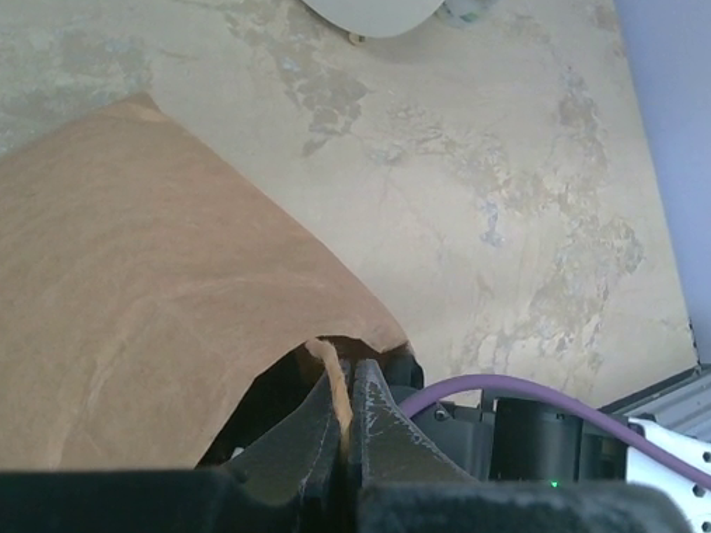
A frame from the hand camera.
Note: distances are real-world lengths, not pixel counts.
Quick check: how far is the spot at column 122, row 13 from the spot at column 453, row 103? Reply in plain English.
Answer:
The 3D distance between the spot at column 122, row 13 and the spot at column 453, row 103 comes to 368 millimeters.
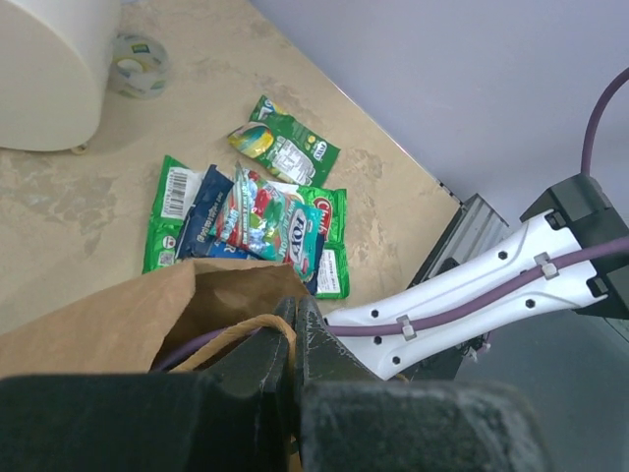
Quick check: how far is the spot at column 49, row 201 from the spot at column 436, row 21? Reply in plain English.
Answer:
The 3D distance between the spot at column 49, row 201 and the spot at column 436, row 21 comes to 663 millimeters.
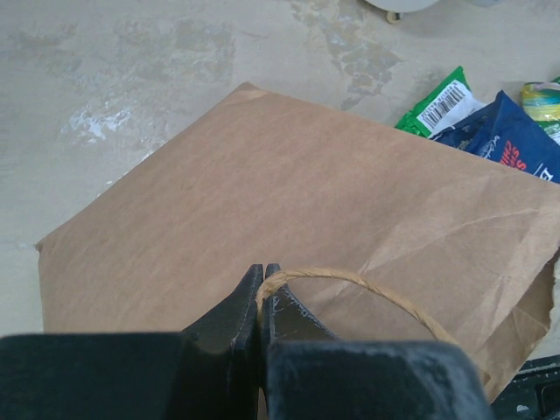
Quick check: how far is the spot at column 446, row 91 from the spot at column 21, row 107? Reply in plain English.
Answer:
The 3D distance between the spot at column 446, row 91 and the spot at column 21, row 107 comes to 522 millimeters.
